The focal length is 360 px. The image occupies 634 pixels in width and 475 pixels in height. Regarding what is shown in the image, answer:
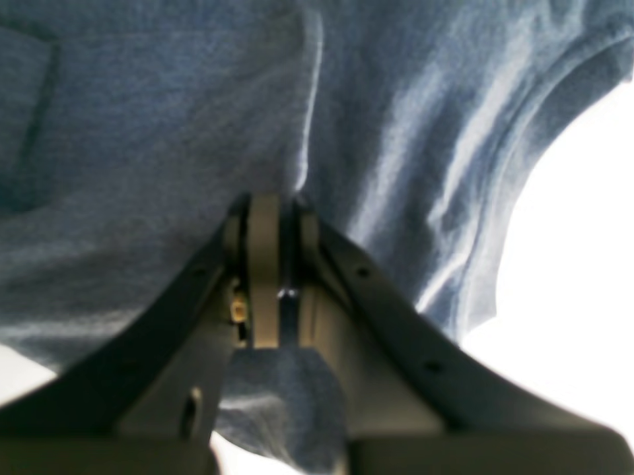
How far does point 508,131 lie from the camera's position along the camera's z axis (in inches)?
5.28

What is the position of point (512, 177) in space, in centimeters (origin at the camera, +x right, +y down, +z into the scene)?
(7.1, -2.2, 14.1)

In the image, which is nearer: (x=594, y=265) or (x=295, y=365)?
(x=295, y=365)

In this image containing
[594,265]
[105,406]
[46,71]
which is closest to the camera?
[105,406]

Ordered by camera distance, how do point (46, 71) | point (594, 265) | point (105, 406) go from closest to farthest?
point (105, 406)
point (46, 71)
point (594, 265)

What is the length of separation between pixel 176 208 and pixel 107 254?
0.03m

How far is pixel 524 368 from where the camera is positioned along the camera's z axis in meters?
0.21

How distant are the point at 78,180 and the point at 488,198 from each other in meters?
0.14

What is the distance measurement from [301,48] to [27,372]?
0.485 feet

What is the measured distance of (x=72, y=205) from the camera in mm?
110

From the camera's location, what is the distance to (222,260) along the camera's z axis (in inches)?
3.39

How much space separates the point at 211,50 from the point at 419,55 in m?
0.07

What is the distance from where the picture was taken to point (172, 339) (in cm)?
6.1

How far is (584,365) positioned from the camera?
22.4 centimetres

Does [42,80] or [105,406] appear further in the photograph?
[42,80]

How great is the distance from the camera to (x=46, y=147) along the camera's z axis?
107 millimetres

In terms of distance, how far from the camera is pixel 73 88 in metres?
0.10

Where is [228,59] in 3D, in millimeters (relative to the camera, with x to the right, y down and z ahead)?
(-28, -57, 113)

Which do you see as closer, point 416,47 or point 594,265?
point 416,47

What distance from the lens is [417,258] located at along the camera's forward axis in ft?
0.43

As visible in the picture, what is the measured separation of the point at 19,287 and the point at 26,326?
13 millimetres

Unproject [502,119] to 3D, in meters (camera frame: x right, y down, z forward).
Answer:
(0.064, -0.041, 0.133)

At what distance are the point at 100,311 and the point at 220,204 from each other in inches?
2.06
